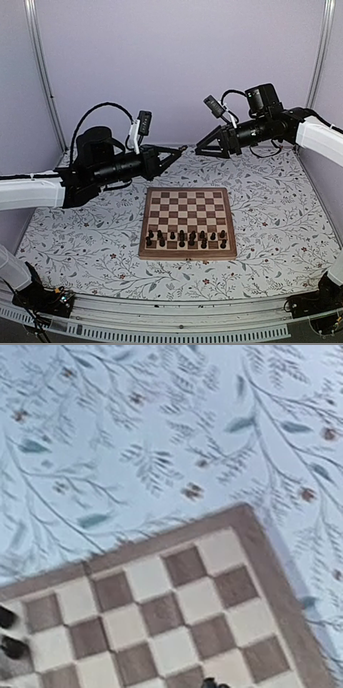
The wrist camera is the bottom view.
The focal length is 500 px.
Say the depth of the board at 215,628. Measure in millimeters. Just the number.
371
Calculate the distance from the board at 215,628 to the point at 203,570. Measure in millimeters. Just the number.
47
In this image, which is closer: the point at 68,395 or the point at 203,570?
point at 203,570
What's the 3D distance the point at 151,441 to the point at 71,557? Measure in millimeters. Just the number.
139
How much distance separates the camera from the point at 199,481? Measure in millimeters. Just the number.
463
Checking: how far is the point at 289,391 from my camera right now? Measure in millimeters. Just the number.
508
